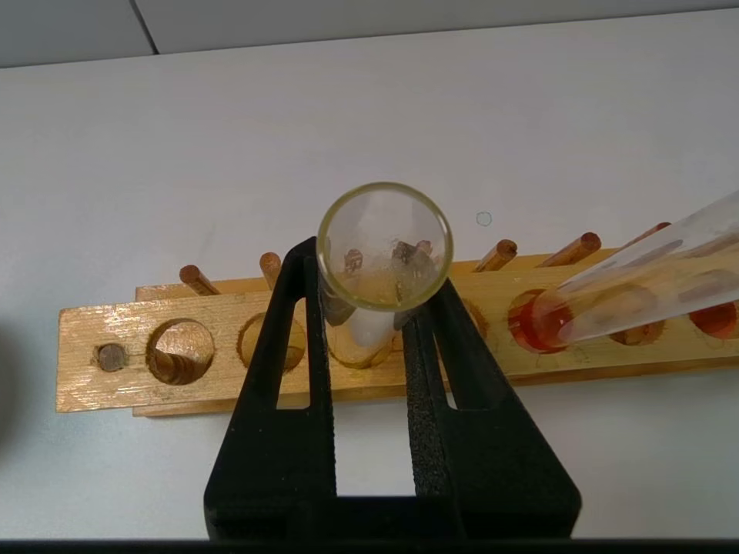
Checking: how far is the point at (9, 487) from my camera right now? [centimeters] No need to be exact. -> 22 cm
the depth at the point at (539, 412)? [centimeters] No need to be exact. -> 25 cm
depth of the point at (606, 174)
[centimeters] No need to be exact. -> 29 cm
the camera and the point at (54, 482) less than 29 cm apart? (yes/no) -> yes
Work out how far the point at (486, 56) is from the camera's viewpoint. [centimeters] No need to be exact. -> 31 cm
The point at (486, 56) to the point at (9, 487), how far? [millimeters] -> 352 mm
